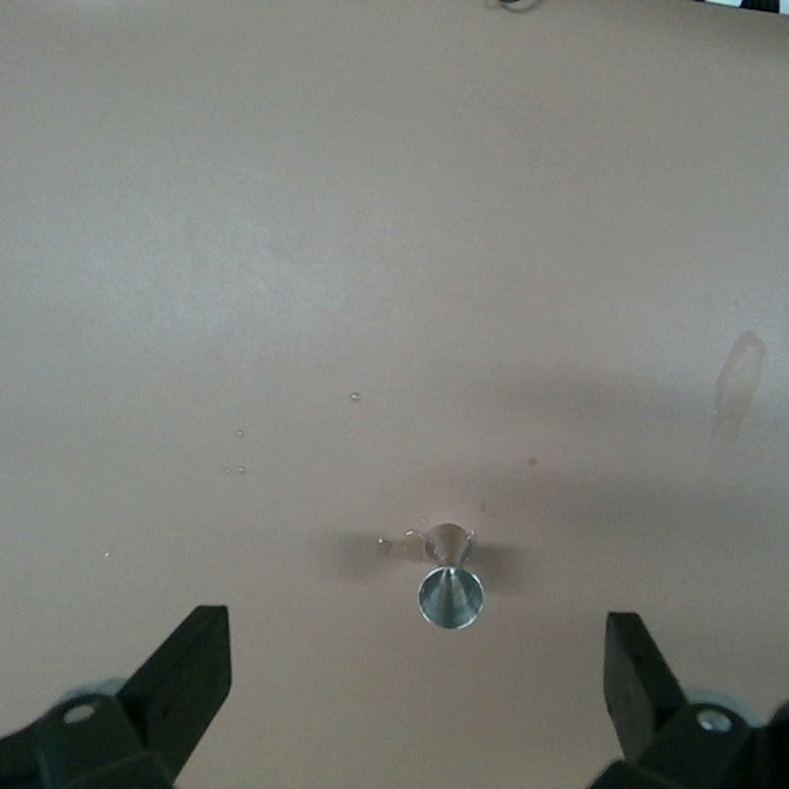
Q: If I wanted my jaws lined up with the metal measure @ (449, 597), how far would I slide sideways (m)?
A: right by 0.004
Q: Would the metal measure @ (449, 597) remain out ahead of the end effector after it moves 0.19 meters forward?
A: Yes.
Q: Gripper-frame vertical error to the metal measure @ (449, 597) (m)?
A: down by 0.112
